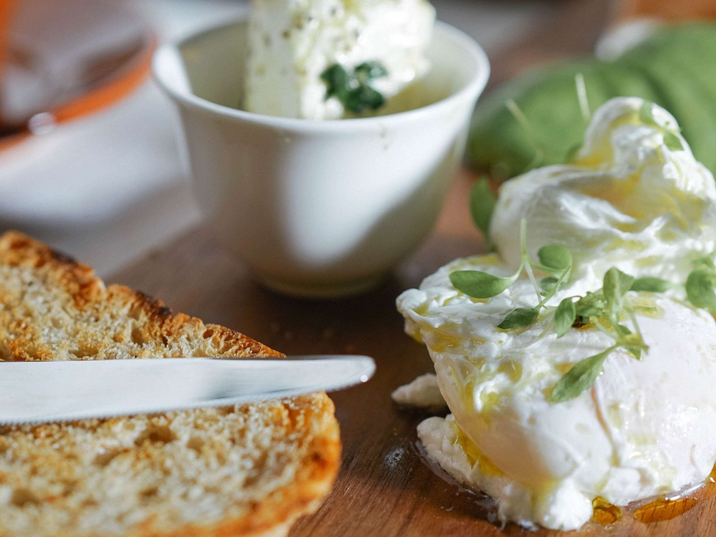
Prompt: Measured side to side, is the white ceramic ramekin at column 318, row 165 larger than 2 inches? Reply YES or NO.
Response: YES.

Prompt: Report the depth value at the toasted bread slice at column 48, row 474. Answer in a sentence.
Response: Relative to the camera, the toasted bread slice at column 48, row 474 sits at a depth of 11.1 inches.

